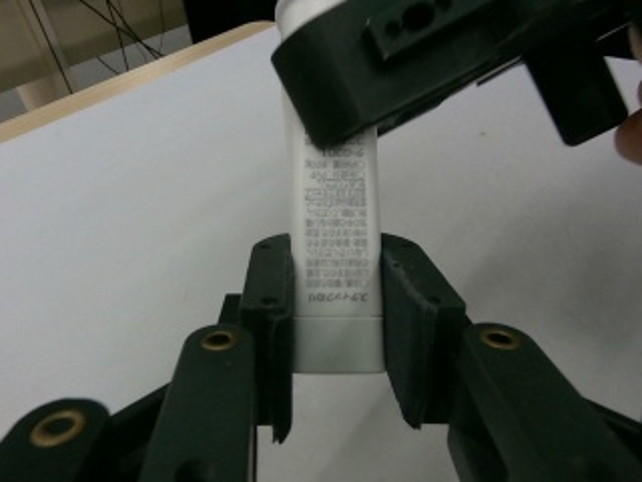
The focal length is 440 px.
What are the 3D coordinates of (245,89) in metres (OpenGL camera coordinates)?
(-0.063, 0.125, -0.356)

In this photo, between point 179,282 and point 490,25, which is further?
point 179,282

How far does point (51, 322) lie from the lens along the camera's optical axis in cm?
18.7

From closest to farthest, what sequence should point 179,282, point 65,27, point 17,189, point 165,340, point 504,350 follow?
point 504,350, point 165,340, point 179,282, point 17,189, point 65,27

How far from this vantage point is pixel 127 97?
36.1 cm

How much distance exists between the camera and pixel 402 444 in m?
0.144

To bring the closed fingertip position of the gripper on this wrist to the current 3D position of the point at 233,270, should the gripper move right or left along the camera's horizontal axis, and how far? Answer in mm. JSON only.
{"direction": "left", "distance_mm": 45}

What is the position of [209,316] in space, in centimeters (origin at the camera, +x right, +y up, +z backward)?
(-4.8, -3.3, -18.6)

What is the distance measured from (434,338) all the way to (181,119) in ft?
0.986

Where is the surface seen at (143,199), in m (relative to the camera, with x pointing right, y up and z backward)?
(-0.105, 0.024, -0.252)

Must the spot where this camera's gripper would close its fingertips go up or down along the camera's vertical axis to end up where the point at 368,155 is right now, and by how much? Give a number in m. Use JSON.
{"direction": "up", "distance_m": 0.025}

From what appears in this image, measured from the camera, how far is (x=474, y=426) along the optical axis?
68 mm

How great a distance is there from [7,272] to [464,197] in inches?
9.47

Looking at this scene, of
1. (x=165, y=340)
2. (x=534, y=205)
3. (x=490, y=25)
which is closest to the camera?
(x=490, y=25)

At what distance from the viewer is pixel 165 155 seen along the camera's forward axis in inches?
11.32

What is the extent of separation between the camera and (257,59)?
0.404 m

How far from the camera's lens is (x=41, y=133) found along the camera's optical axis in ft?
1.059

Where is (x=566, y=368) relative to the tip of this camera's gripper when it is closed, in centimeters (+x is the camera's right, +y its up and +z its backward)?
(8.5, -3.8, -4.7)

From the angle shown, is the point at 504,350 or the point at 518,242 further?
the point at 518,242

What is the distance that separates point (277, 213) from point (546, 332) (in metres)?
0.137

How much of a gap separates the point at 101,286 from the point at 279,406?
0.529 ft

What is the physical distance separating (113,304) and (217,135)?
5.99 inches

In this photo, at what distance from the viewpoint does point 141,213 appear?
0.794 feet

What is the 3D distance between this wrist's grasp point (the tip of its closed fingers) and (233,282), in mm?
97

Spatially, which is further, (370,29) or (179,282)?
(179,282)

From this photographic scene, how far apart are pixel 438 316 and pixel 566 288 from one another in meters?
0.144

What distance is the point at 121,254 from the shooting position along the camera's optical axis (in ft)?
0.714
